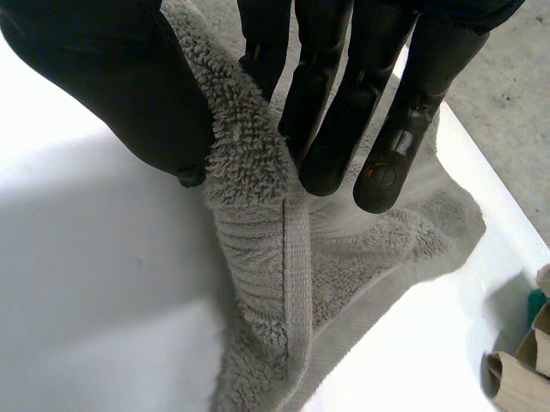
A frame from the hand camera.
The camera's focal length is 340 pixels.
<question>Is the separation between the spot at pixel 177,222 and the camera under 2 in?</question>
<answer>no</answer>
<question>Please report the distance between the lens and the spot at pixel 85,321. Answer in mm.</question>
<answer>Its depth is about 108 mm.</answer>
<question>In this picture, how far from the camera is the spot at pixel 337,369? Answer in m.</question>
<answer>Depth: 0.161 m.</answer>
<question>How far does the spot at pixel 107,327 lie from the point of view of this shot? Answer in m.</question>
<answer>Looks like 0.111 m.</answer>
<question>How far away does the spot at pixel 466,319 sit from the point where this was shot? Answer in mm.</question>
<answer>It's about 259 mm away.</answer>
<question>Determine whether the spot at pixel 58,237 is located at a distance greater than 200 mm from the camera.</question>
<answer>no</answer>
